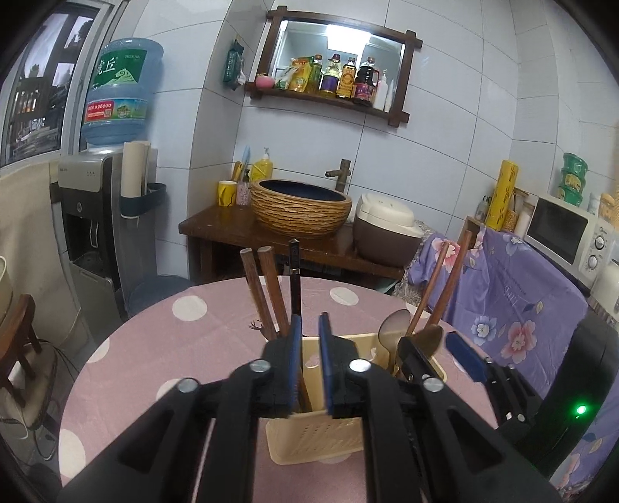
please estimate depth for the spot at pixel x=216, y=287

The spot at pixel x=216, y=287 sits about 473 mm away.

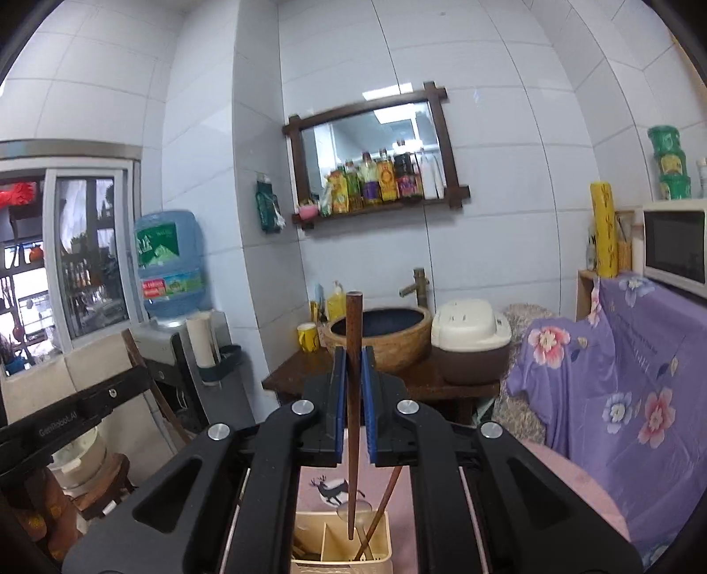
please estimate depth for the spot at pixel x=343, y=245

The spot at pixel x=343, y=245 sits about 1216 mm away.

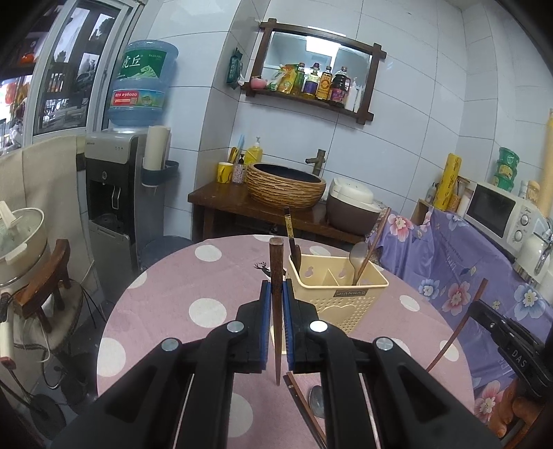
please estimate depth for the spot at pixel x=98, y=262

The spot at pixel x=98, y=262 sits about 817 mm away.

